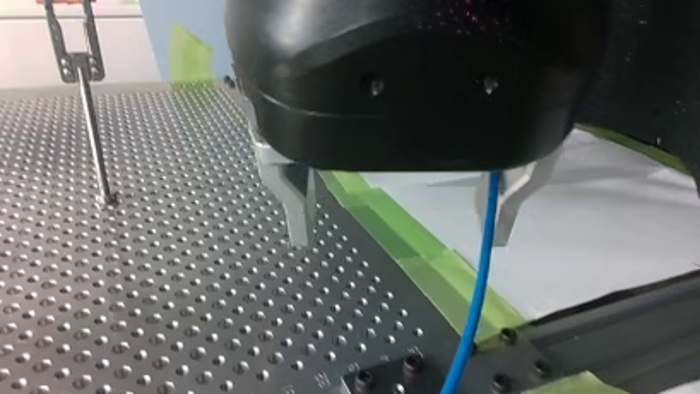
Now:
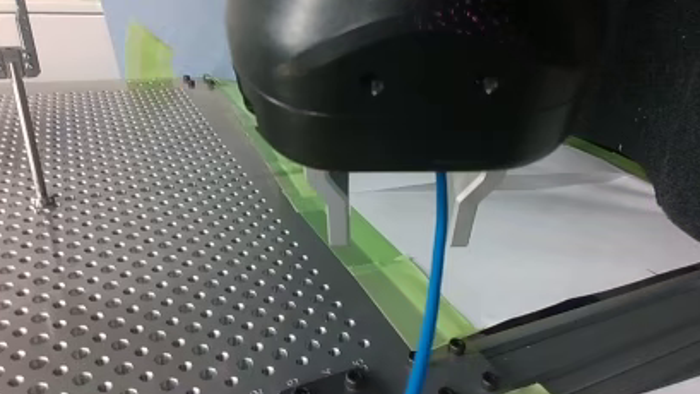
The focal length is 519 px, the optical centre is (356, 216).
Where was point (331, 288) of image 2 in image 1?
[382, 280]
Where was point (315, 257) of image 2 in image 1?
[364, 251]
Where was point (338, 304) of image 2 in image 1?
[389, 295]
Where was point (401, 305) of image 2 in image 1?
[450, 296]
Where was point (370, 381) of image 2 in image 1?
[426, 366]
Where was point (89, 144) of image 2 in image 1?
[143, 144]
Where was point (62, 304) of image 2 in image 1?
[135, 294]
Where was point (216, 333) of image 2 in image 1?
[279, 321]
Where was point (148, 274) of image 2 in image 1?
[211, 267]
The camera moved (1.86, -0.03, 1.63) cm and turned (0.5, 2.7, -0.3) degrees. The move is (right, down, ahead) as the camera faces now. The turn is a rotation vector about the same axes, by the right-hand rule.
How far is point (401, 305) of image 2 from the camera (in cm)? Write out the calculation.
In image 1: (450, 296)
Lens distortion: small
Corrected for the turn = (450, 296) rotated by (-0.5, -2.7, 0.3) degrees = (425, 300)
Shift in x = 425 - 401 = 24 px
Pixels from centre = 425 - 356 = 69 px
Depth = (focal length * move right - pixels from centre * move ahead) / shift = (519 * 1.86 - 69 * 1.63) / 24 = (965.34 - 112.47) / 24 = 852.87 / 24 = 35.5 cm
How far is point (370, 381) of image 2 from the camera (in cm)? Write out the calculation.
In image 1: (426, 366)
Lens distortion: small
Corrected for the turn = (426, 366) rotated by (-0.5, -2.7, 0.3) degrees = (401, 370)
Shift in x = 401 - 370 = 31 px
Pixels from centre = 401 - 356 = 45 px
Depth = (focal length * move right - pixels from centre * move ahead) / shift = (519 * 1.86 - 45 * 1.63) / 31 = (965.34 - 73.35) / 31 = 891.99 / 31 = 28.8 cm
